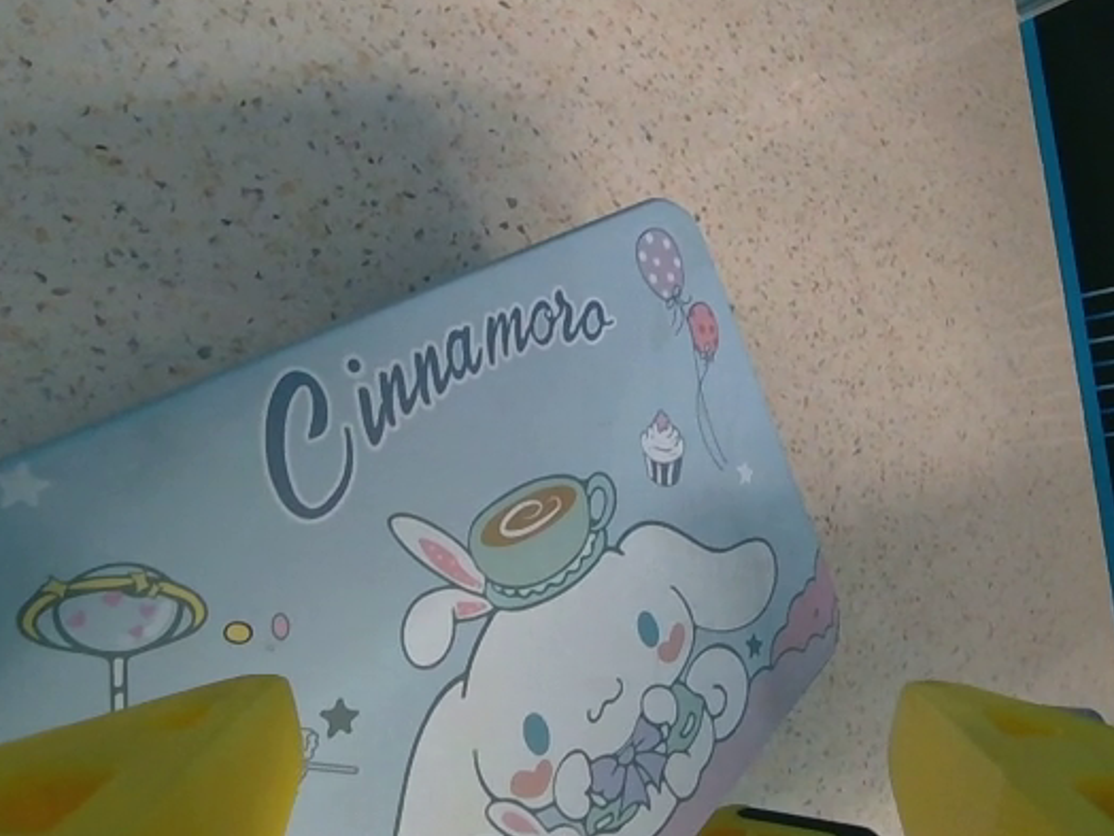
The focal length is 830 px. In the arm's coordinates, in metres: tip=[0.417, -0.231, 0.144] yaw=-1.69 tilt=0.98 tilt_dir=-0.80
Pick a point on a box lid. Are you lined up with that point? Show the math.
Box lid: pixel (392, 526)
Going straight down, the gripper lands at: (367, 687)
Offset right in the image ≈ 0.002 m
Offset up in the image ≈ 0.026 m
Image right, in the arm's axes = (cos(yaw), sin(yaw)) = (cos(-1.69), sin(-1.69)) = (-0.119, -0.993)
Image up, in the arm's axes = (-sin(yaw), cos(yaw)) = (0.993, -0.119)
Move = offset right * image right + offset up * image up = 0.002 * (-0.119, -0.993) + 0.026 * (0.993, -0.119) = (0.026, -0.005) m
New position = tip + move = (0.417, -0.231) + (0.026, -0.005) = (0.443, -0.236) m
Distance to move = sqrt(0.026^2 + (-0.005)^2) = 0.026 m
Lined up (within 0.02 m)? 0.026 >= 0.02, so no
